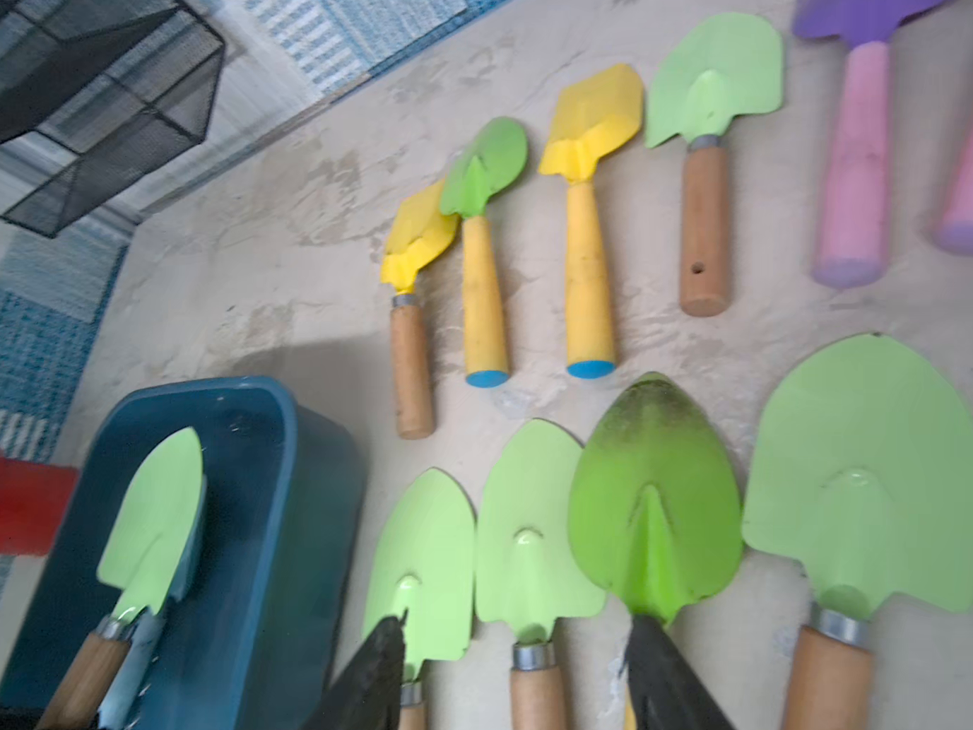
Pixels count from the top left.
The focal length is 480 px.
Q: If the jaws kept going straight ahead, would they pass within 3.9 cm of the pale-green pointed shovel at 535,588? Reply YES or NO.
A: NO.
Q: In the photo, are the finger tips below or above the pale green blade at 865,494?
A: Below.
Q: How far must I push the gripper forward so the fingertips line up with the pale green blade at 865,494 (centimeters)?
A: 7.6 cm.
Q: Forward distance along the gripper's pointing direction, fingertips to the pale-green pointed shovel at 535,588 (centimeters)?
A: 9.7 cm.
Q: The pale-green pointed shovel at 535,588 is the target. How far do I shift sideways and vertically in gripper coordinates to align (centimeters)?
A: Right by 0.8 cm and down by 9.3 cm.
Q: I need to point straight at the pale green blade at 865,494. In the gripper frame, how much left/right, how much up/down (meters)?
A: Right by 0.126 m and down by 0.024 m.
